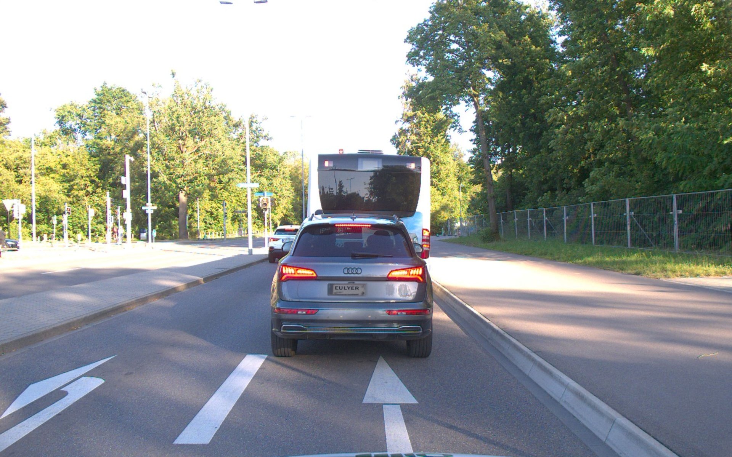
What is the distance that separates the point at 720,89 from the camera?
2375cm

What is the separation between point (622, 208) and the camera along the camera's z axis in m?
26.2

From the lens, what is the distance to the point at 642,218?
981 inches

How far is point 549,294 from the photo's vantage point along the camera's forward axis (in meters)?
11.6

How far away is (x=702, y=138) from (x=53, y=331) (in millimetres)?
18358

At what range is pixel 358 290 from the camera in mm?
6551

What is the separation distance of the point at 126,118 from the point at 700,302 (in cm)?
7979

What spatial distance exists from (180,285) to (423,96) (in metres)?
27.1

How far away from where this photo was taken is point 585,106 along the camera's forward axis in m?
28.9

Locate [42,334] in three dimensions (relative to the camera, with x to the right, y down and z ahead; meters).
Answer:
(-4.35, 1.38, 8.11)

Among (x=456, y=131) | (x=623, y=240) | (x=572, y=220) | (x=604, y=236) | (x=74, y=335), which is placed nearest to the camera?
(x=74, y=335)

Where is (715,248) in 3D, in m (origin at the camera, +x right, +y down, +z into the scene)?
(11.39, 0.74, 20.45)

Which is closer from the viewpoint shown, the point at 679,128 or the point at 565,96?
the point at 679,128

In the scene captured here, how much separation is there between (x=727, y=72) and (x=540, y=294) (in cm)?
1201

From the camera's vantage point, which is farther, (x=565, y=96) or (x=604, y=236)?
(x=565, y=96)

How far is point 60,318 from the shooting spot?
366 inches

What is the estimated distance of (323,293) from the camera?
6536 millimetres

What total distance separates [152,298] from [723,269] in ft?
42.8

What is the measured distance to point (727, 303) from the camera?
9726mm

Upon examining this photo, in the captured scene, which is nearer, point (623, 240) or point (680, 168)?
point (680, 168)

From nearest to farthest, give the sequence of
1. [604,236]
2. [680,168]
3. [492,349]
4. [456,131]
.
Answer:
[492,349] → [680,168] → [604,236] → [456,131]

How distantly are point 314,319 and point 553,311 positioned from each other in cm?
471

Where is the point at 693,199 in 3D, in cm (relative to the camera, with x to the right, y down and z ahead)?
(1116, -83, 2136)
